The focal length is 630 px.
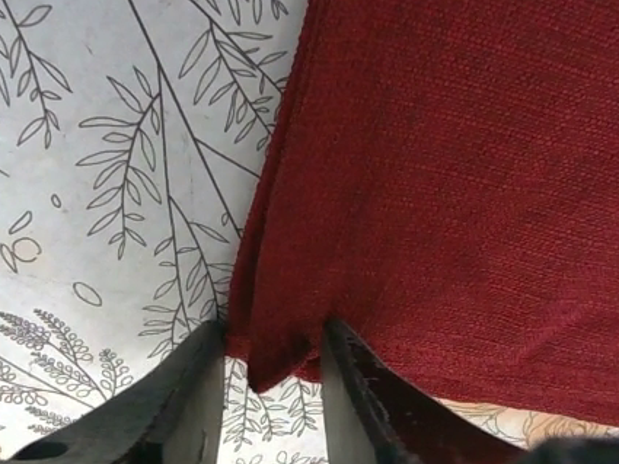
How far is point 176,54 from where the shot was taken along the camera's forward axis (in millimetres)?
112

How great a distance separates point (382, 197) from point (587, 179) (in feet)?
0.144

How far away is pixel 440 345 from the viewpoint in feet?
0.503

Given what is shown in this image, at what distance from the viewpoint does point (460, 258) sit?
141mm

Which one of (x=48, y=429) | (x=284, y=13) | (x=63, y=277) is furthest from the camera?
(x=48, y=429)

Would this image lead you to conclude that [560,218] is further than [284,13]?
Yes

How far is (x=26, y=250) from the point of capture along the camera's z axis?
129mm

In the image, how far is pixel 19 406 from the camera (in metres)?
0.152

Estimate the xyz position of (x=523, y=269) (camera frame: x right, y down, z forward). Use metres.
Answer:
(0.048, 0.009, 0.145)

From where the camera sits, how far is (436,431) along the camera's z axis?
0.081m

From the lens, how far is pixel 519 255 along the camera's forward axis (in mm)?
143

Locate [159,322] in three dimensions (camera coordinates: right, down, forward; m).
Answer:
(-0.035, 0.021, 0.144)

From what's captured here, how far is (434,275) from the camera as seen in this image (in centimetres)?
14.3

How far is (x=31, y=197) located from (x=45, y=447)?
6.3 centimetres

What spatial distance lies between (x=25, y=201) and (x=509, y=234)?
0.333 ft

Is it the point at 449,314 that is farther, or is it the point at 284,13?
the point at 449,314

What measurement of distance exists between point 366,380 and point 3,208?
0.079 meters

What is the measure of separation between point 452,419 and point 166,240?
0.072 m

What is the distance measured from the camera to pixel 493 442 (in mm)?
78

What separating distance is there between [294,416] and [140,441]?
9.7 cm

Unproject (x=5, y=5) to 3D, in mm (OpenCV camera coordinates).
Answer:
(-51, -38, 103)

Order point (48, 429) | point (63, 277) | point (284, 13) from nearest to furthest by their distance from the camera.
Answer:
point (284, 13) → point (63, 277) → point (48, 429)
